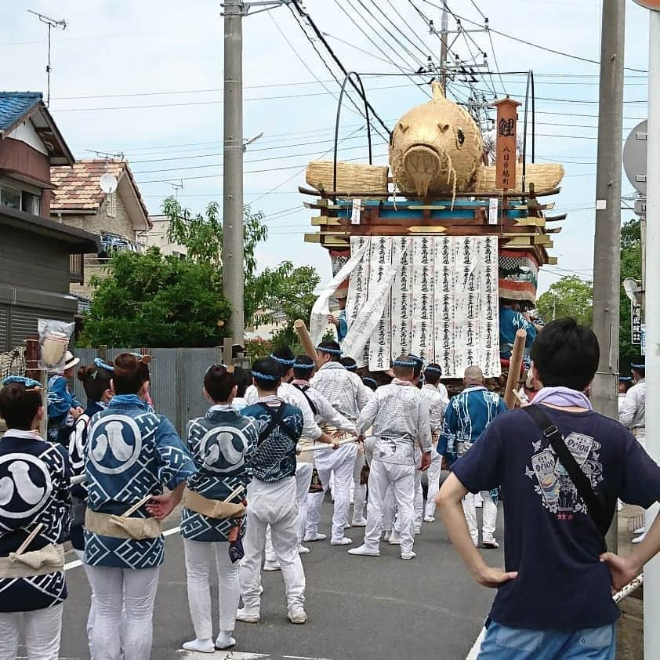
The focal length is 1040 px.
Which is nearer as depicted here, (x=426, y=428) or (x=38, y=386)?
(x=38, y=386)

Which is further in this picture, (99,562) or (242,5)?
(242,5)

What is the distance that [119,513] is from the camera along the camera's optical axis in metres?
5.53

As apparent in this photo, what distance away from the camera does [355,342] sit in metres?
14.3

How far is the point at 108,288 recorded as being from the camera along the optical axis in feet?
58.2

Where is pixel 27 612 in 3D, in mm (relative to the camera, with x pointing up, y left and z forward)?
(-1345, 1442, 4941)

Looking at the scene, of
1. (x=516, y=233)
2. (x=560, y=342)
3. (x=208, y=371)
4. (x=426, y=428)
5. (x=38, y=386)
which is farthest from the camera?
(x=516, y=233)

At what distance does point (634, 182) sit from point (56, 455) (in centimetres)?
442

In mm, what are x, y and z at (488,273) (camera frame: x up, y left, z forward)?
(772, -2157, 14109)

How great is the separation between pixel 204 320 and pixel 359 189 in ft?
12.1

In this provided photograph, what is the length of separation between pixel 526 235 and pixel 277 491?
7.66 m

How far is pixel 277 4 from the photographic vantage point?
1599 centimetres

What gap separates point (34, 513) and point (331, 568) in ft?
16.2

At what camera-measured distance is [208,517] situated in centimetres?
656

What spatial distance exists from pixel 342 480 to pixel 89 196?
2279cm

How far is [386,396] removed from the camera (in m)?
10.4

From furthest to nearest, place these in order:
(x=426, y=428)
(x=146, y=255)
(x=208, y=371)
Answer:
(x=146, y=255) > (x=426, y=428) > (x=208, y=371)

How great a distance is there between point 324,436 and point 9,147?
11.3 metres

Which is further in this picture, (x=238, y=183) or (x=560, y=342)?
(x=238, y=183)

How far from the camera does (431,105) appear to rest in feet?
47.5

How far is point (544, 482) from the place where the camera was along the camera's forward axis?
3.58m

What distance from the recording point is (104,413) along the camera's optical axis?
5602 mm

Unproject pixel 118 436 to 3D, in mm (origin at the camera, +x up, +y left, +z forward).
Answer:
(-568, 1121, 5508)
